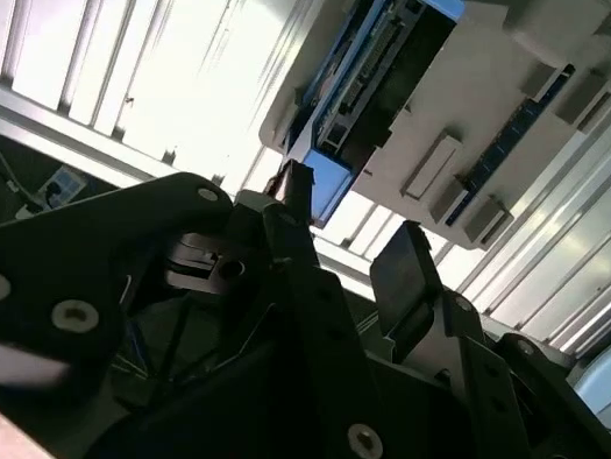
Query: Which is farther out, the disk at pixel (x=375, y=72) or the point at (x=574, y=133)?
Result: When the disk at pixel (x=375, y=72) and the point at (x=574, y=133) are compared by camera distance, the farther is the point at (x=574, y=133).
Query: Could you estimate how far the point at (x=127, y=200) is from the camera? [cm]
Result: From the lens, the point at (x=127, y=200) is about 9.8 cm away.
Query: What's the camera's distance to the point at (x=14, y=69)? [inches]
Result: The z-distance from the camera to the point at (x=14, y=69) is 12.9 in.
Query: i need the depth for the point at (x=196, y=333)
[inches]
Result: The z-distance from the camera to the point at (x=196, y=333) is 57.8 in.
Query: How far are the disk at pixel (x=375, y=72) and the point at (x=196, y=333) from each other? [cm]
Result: Straight-line distance, the disk at pixel (x=375, y=72) to the point at (x=196, y=333): 139.9 cm.
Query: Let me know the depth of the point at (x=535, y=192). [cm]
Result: The distance from the camera to the point at (x=535, y=192) is 37.0 cm.
